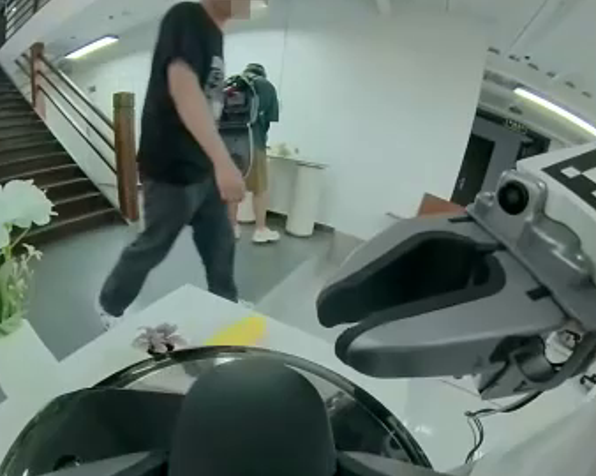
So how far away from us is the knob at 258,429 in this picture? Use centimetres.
8.2 cm
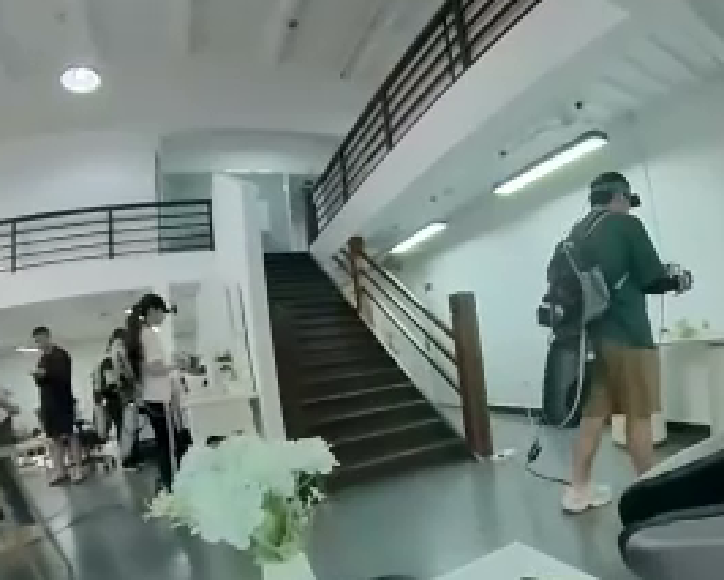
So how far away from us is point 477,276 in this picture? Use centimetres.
484.1 cm
